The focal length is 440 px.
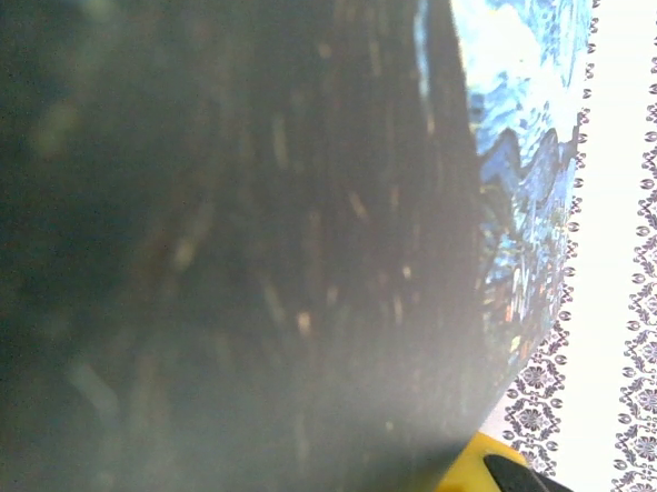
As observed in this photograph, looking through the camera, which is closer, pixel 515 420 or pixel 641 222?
pixel 641 222

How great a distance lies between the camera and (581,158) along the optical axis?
0.578 meters

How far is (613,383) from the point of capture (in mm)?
555

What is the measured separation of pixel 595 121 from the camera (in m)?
0.573

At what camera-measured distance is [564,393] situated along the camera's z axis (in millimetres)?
579

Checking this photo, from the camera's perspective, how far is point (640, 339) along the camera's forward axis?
543mm

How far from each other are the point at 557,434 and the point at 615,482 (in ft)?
0.265

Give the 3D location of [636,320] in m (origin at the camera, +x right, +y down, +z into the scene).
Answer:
(0.387, 0.094, 0.546)

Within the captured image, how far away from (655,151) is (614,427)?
0.352 metres

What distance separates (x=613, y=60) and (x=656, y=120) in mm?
96

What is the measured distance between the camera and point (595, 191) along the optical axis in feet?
1.871

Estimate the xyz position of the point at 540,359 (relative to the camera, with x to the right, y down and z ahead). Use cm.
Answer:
(28.8, 15.4, 59.2)

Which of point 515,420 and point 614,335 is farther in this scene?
point 515,420

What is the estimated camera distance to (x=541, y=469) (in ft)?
1.937

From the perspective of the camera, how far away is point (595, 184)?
570mm

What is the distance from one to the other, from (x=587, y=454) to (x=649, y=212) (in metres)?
0.322
